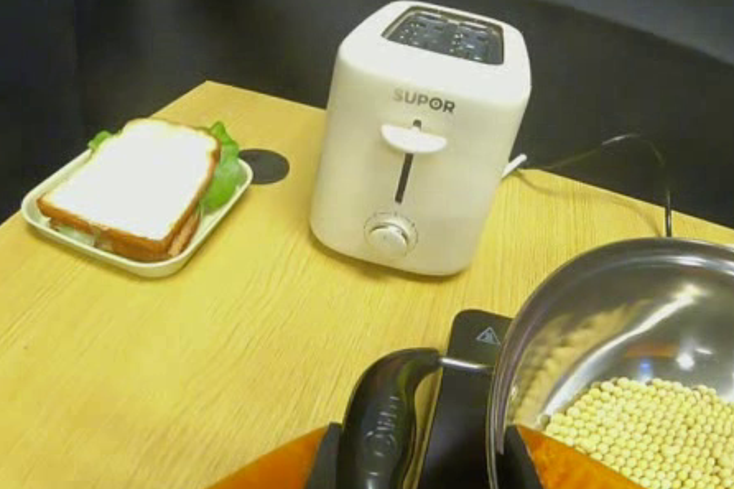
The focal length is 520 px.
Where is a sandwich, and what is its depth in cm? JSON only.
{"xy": [160, 173], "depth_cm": 31.1}
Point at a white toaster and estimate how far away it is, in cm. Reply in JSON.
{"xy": [432, 69], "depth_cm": 27.9}
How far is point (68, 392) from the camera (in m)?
0.199
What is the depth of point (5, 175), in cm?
47.8
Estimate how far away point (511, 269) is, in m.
0.389
